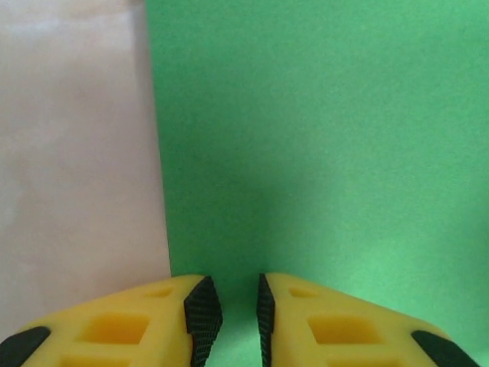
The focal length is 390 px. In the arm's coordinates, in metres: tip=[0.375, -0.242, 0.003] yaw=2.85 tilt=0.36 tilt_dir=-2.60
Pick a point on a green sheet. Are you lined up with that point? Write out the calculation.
Green sheet: at (353, 54)
Going straight down, the gripper lands at: (229, 289)
Gap right in the image ≈ 0.023 m
Gap up in the image ≈ 0.055 m
Image right, in the arm's axes = (cos(yaw), sin(yaw)) = (cos(2.85), sin(2.85)) = (-0.958, 0.287)
Image up, in the arm's axes = (-sin(yaw), cos(yaw)) = (-0.287, -0.958)
Move = gap right · image right + gap up · image up = 0.023 · (-0.958, 0.287) + 0.055 · (-0.287, -0.958) = (-0.038, -0.046) m
Goal = tip + move = (0.375, -0.242) + (-0.038, -0.046) = (0.337, -0.288) m
Distance to move = √((-0.038)² + (-0.046)²) = 0.060 m
Lined up (within 0.02 m)? 0.060 ≥ 0.02, so no
